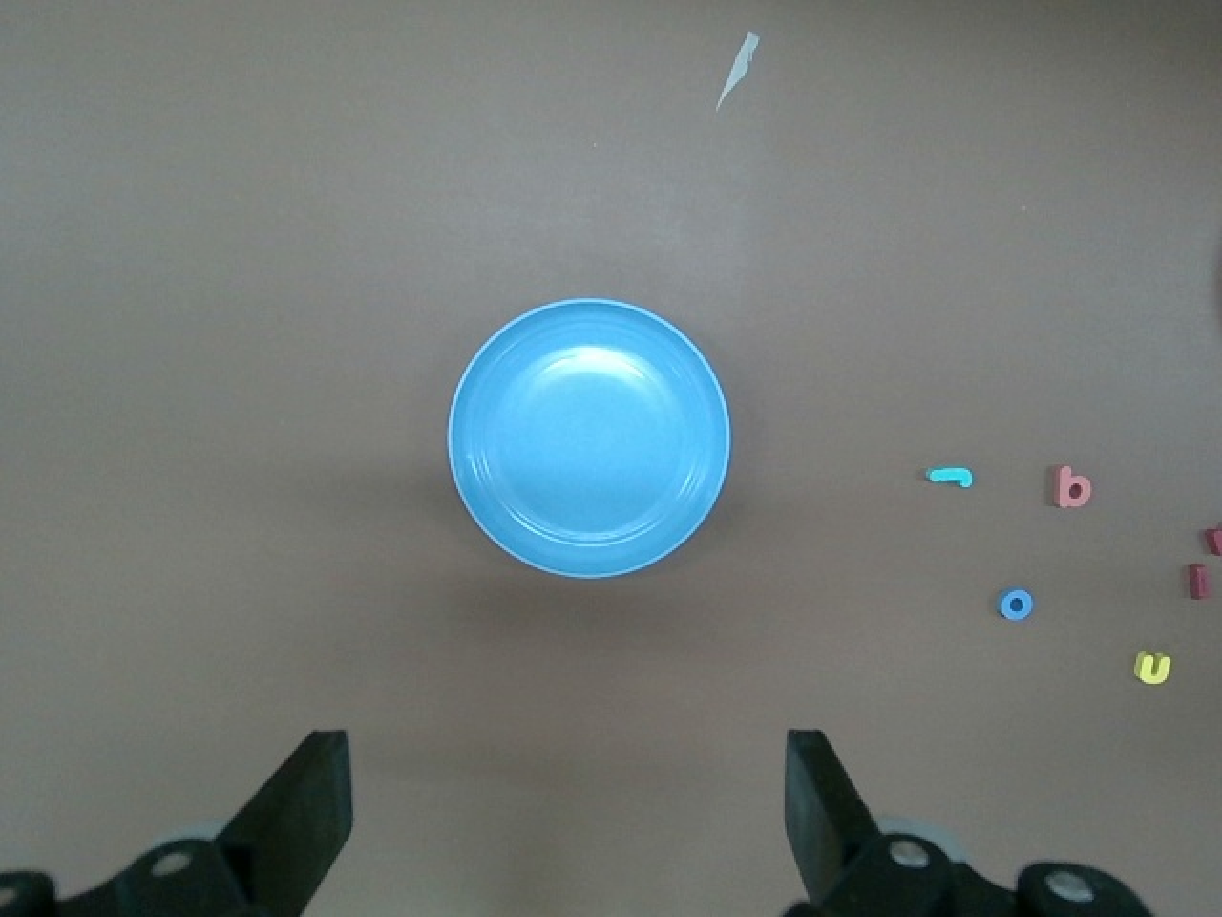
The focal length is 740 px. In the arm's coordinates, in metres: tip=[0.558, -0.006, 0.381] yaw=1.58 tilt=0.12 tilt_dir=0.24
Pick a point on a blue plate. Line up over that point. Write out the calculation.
Blue plate: at (587, 415)
Spot straight below the gripper: (588, 448)
Gap right in the picture ≈ 0.000 m
Gap up in the picture ≈ 0.024 m
Picture right, in the arm's axes = (cos(yaw), sin(yaw)) = (cos(1.58), sin(1.58)) = (-0.009, 1.000)
Picture up, in the arm's axes = (-sin(yaw), cos(yaw)) = (-1.000, -0.009)
Move = gap right × picture right + gap up × picture up = 0.000 × (-0.009, 1.000) + 0.024 × (-1.000, -0.009) = (-0.024, 0.000) m
Target = tip + move = (0.558, -0.006) + (-0.024, 0.000) = (0.534, -0.006) m
Length of the move = √((-0.024)² + 0.000²) = 0.024 m
Lined up before moving (within 0.02 m)? 0.024 ≥ 0.02, so no
